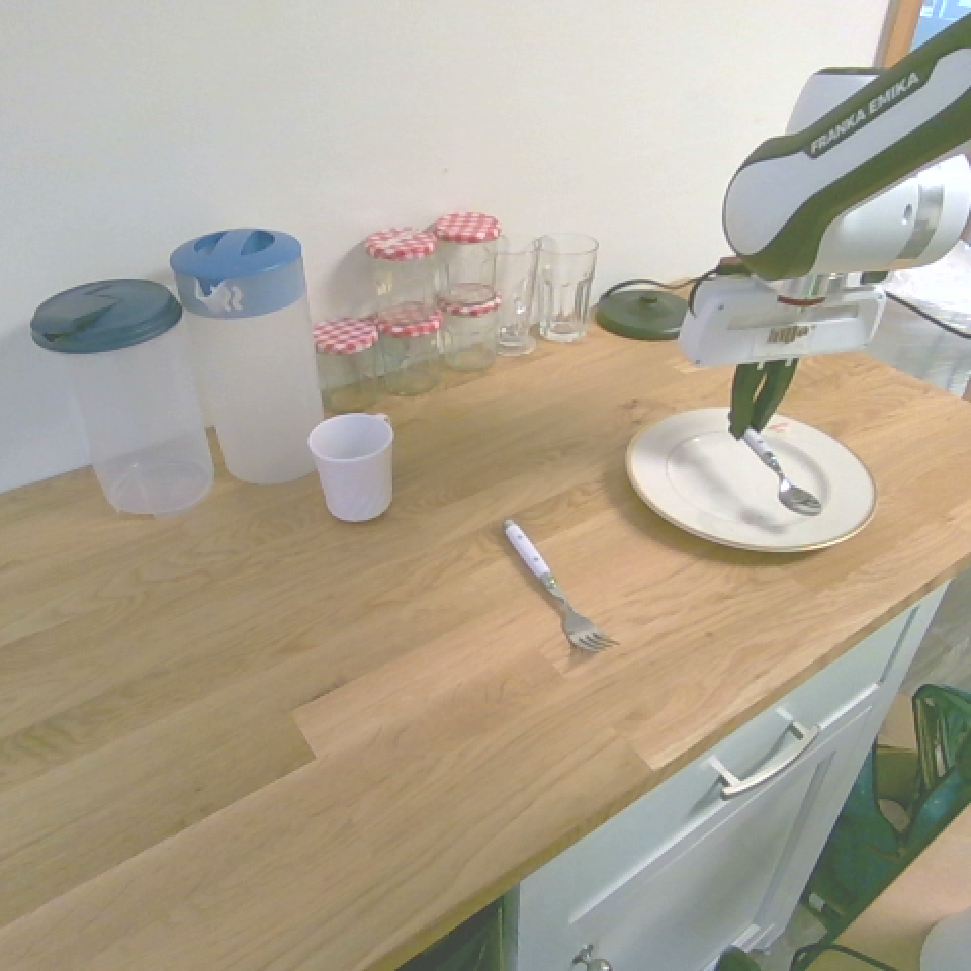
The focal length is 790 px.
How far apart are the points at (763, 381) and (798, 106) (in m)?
0.250
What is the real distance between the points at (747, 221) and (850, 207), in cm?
7.4
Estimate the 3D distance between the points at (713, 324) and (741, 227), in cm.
14.9
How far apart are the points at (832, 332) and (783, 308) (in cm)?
7.6
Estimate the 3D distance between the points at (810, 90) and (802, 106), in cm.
1.2
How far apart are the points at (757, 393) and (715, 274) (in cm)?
14.9
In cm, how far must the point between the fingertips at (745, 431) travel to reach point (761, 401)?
4.0
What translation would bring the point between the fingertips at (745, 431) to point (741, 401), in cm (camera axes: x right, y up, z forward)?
-1.6, 2.8, -3.4
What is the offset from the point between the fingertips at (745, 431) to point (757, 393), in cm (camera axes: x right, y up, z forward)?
-0.3, 3.5, -4.4
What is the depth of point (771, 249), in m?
0.553
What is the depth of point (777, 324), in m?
0.728
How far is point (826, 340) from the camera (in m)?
0.755
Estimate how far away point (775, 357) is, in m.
0.752
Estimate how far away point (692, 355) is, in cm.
72.5
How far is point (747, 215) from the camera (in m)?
0.559
